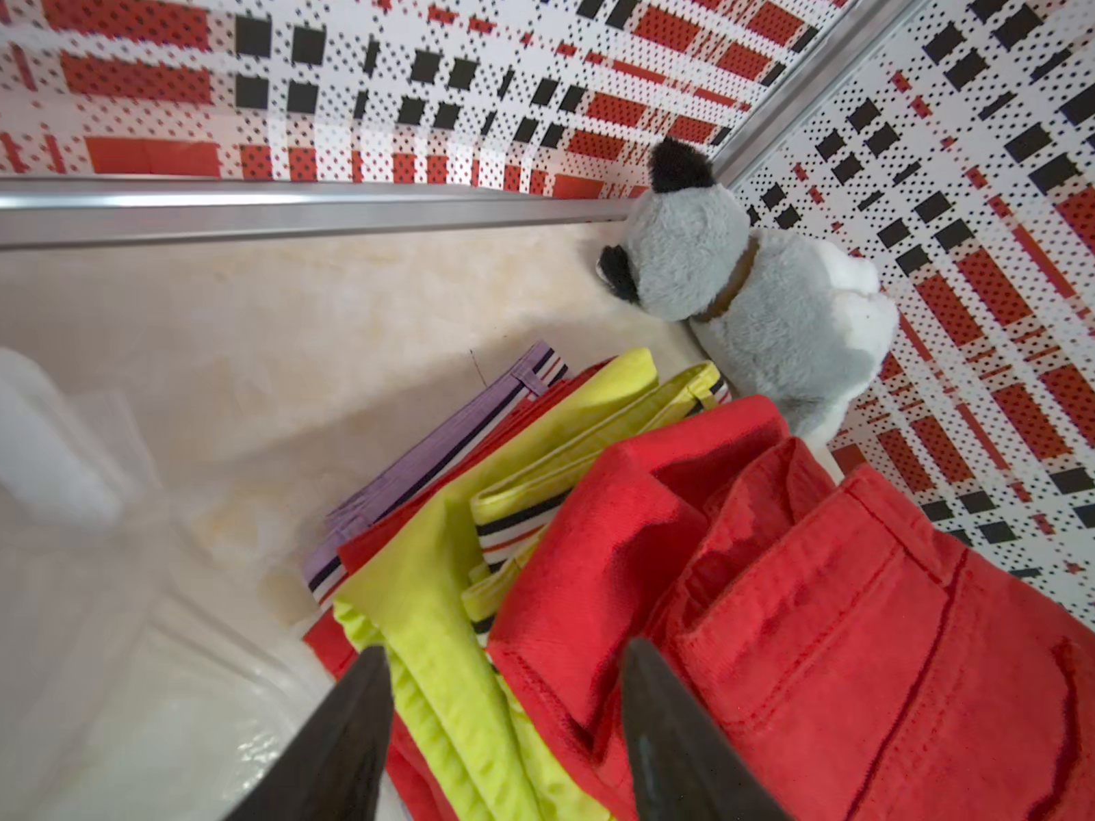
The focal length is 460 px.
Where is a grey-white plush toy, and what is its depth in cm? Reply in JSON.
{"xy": [792, 317], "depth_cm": 36.2}
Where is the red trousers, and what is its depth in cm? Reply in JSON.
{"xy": [901, 685], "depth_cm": 16.4}
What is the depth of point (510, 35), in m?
0.33
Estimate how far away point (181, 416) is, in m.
0.23
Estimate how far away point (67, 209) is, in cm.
25.5
